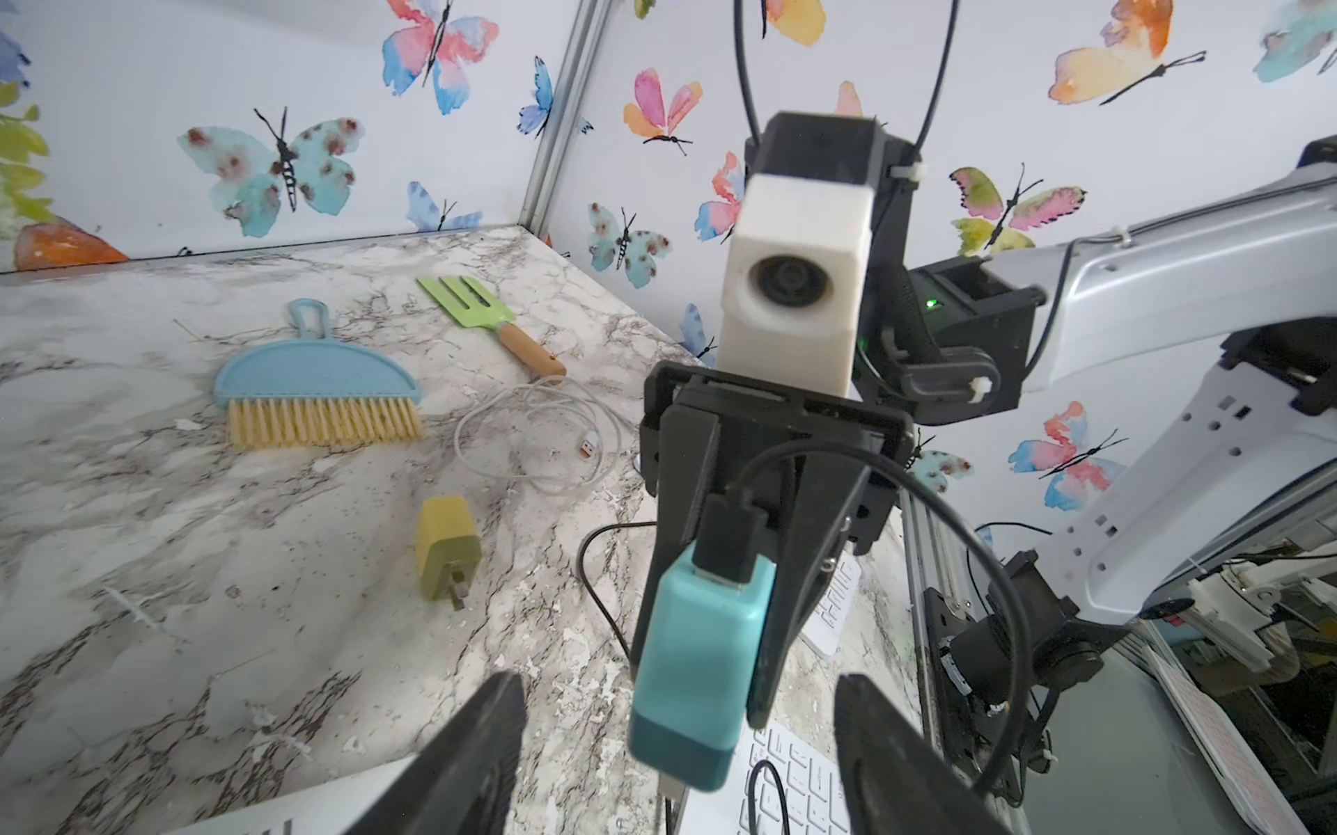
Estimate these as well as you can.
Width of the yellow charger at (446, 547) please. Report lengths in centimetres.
3.9 centimetres
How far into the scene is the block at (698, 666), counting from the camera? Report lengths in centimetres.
10.2 centimetres
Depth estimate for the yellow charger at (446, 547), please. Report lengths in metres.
0.278 metres
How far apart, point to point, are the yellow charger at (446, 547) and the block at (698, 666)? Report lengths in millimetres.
226 millimetres
